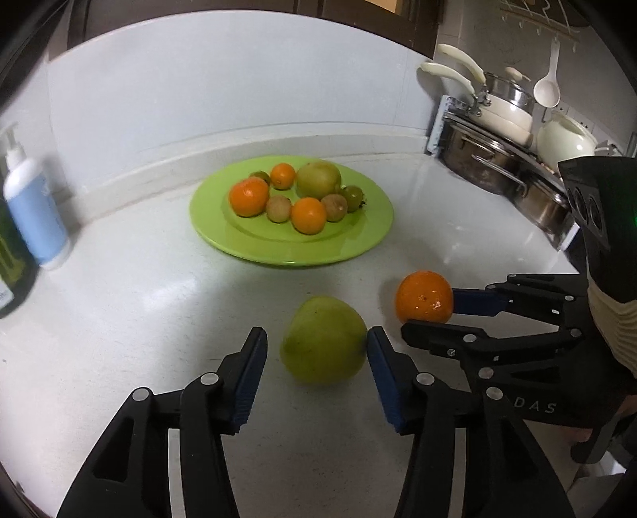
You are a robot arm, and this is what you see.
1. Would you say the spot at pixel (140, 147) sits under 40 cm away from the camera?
yep
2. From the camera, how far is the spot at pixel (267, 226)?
23 cm
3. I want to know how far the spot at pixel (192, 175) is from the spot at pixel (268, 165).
11 cm
